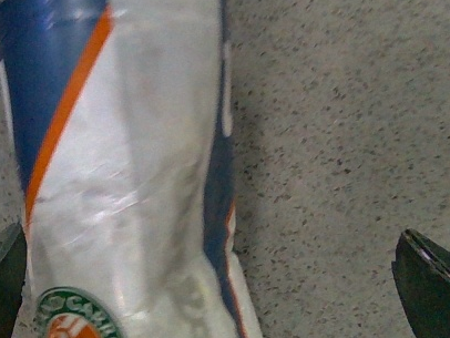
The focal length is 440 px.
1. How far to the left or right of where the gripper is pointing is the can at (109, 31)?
Left by 20 millimeters.
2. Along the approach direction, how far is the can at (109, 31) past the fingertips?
18 millimeters.
